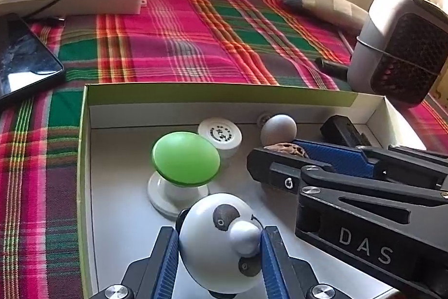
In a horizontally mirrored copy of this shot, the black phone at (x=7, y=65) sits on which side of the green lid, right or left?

right

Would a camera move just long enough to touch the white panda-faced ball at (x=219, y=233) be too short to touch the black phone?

yes

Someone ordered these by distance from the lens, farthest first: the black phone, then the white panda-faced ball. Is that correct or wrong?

correct

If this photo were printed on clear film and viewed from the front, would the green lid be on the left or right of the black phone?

right

